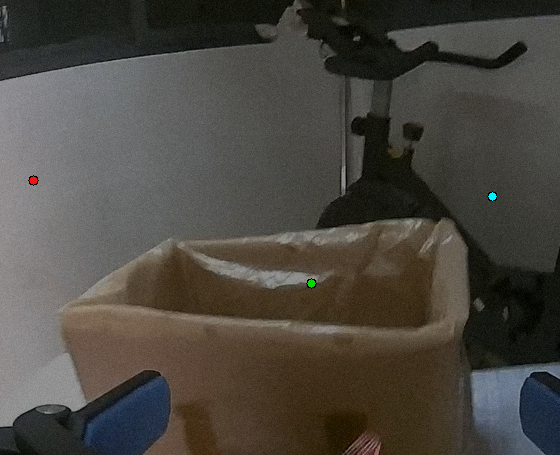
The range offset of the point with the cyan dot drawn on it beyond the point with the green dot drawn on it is 0.91m.
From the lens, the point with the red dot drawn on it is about 1.21m away.
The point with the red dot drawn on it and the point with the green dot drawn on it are 0.94m apart.
